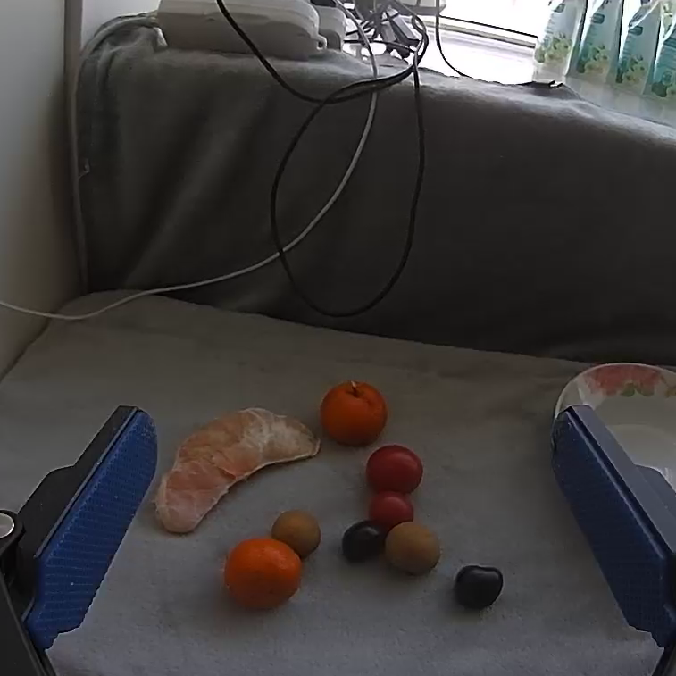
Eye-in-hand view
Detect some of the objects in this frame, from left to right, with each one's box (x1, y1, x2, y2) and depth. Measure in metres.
1. peeled pomelo segment: [155, 408, 320, 533], 0.292 m
2. brown longan: [271, 510, 321, 559], 0.250 m
3. red cherry tomato: [365, 444, 423, 494], 0.292 m
4. red cherry tomato: [368, 491, 413, 531], 0.272 m
5. brown longan: [385, 522, 441, 575], 0.249 m

